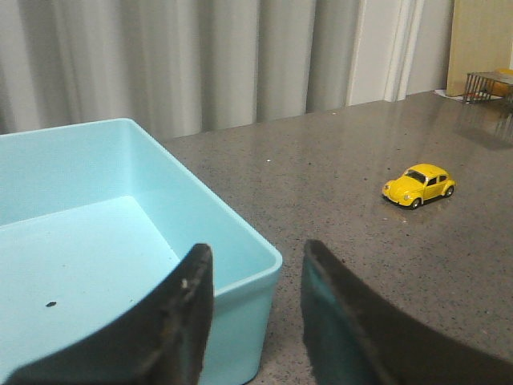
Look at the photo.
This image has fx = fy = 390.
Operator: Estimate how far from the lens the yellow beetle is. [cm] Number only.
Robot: 52
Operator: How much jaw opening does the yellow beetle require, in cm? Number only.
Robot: 5
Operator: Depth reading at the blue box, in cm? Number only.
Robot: 45
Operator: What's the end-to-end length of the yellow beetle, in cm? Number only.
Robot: 9
